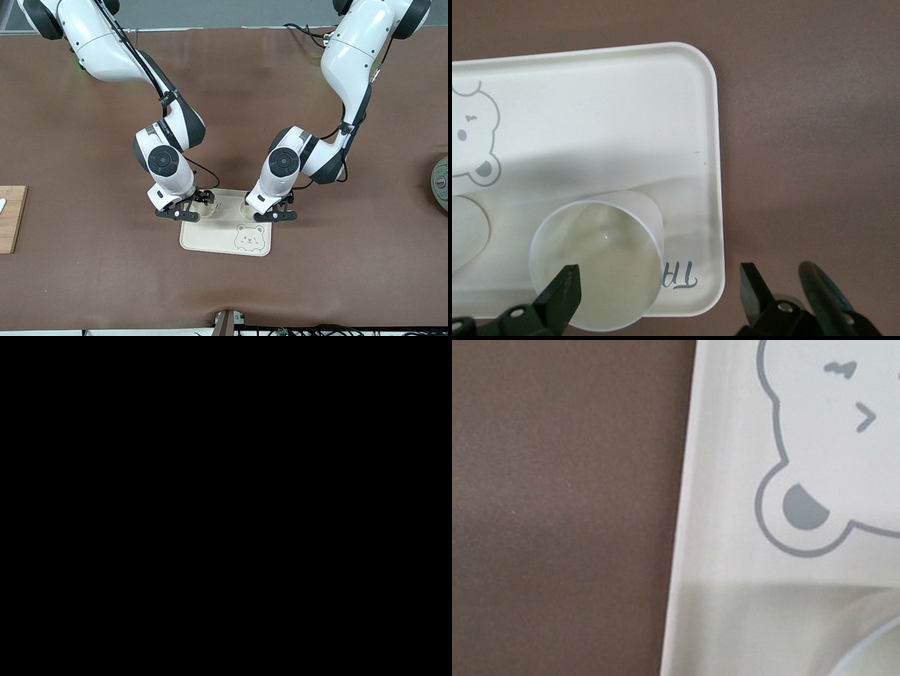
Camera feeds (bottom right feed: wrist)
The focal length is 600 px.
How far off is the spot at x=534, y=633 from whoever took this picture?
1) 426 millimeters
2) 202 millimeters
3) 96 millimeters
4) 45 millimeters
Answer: 2) 202 millimeters
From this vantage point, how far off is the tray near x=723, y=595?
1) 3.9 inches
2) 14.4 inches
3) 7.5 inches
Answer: 3) 7.5 inches
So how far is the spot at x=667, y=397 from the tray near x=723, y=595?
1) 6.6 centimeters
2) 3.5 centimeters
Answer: 1) 6.6 centimeters
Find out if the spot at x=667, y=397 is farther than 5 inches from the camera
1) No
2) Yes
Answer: 2) Yes
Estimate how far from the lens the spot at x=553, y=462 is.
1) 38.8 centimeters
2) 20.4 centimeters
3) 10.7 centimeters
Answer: 2) 20.4 centimeters
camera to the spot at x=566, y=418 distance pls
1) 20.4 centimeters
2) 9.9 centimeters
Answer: 1) 20.4 centimeters
